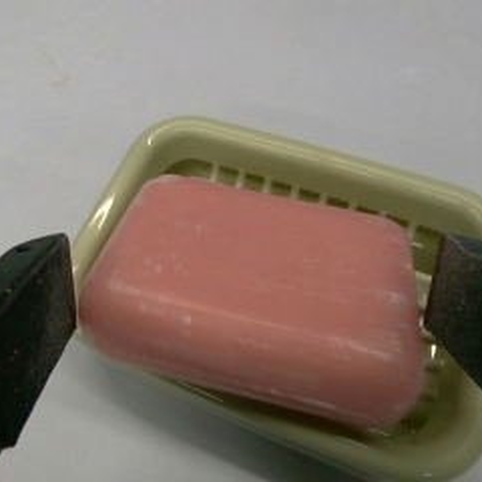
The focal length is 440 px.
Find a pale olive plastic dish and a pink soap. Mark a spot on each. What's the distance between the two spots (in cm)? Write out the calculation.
Pale olive plastic dish: pixel (426, 448), depth ~ 10.2 cm
Pink soap: pixel (248, 296), depth ~ 10.3 cm
Gap in the image plane ~ 5.5 cm
Depth gap = 10.3 - 10.2 = 0.1 cm
Distance = sqrt(gap in the image plane**2 + depth gap**2) = sqrt(5.5**2 + 0.1**2) = 5.5 cm
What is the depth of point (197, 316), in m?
0.10
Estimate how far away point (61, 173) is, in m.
0.19
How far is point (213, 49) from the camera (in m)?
0.21
